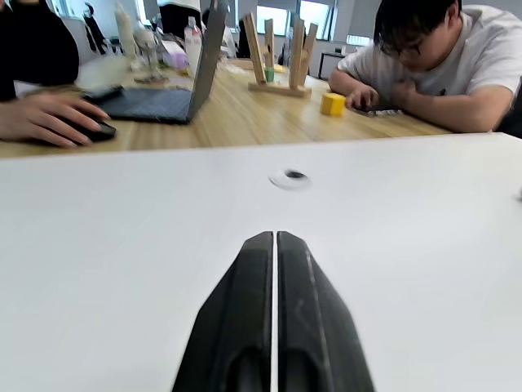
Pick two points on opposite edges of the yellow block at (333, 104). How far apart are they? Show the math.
True size ≈ 6.0 cm
Endpoints: (321, 103), (343, 106)
Apparent size = √((343 − 321)² + (106 − 103)²) = 22 px
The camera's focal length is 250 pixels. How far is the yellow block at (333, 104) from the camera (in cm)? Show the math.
Depth = focal length × true size / apparent size = 250 × 6.0 / 22 = 68.2 cm
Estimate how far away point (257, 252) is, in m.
0.07
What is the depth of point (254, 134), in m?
0.50
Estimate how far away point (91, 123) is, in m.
0.40
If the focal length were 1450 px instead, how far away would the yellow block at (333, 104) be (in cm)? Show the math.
Depth = focal length × true size / apparent size = 1450 × 6.0 / 22 = 395.5 cm
